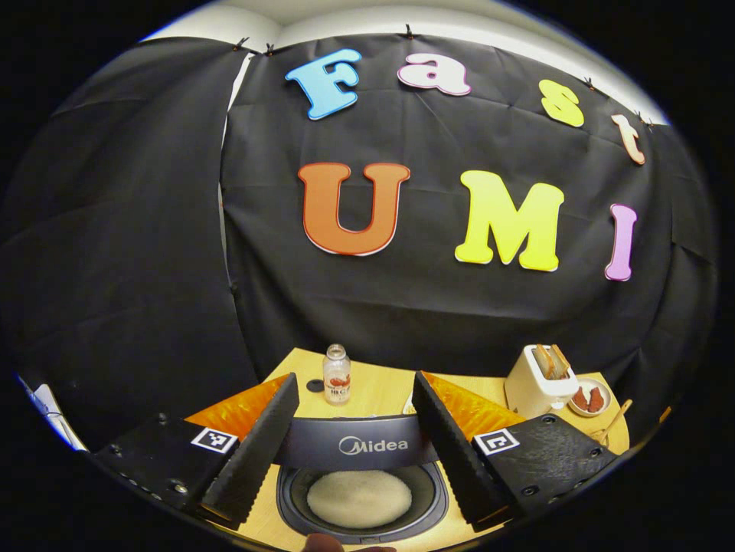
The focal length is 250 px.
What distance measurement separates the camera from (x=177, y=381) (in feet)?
1.700

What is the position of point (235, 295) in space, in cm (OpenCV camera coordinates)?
(-45.6, 7.6, 75.6)

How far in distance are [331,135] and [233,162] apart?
32.0 cm

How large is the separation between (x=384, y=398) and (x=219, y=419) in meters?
0.532

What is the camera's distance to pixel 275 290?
2.457 ft

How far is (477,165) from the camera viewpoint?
1.824 ft

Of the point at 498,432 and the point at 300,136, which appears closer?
the point at 498,432

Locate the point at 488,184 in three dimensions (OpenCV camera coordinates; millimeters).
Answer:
(330, -282, 563)

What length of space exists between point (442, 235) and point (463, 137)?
13.00 inches

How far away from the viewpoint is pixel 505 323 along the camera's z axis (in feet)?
2.068

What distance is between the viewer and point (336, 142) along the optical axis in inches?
23.11

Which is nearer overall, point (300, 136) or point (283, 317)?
point (300, 136)

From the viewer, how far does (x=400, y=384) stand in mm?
568

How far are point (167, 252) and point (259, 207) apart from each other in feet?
1.039

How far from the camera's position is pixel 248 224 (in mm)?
672

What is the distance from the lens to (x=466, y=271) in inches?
25.06

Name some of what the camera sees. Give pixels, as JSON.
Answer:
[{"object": "dark-grey cooker", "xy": [351, 445]}, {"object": "rice cooker", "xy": [359, 491]}]
